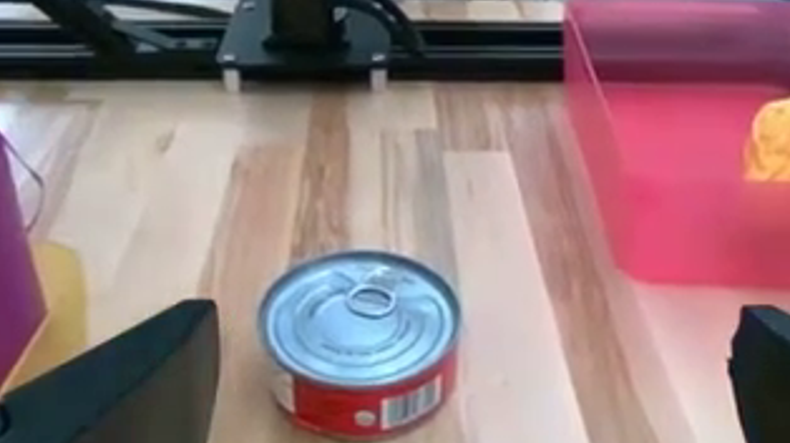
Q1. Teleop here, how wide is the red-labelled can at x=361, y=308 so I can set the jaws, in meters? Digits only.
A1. 0.076

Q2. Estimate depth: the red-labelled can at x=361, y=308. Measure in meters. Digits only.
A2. 0.350

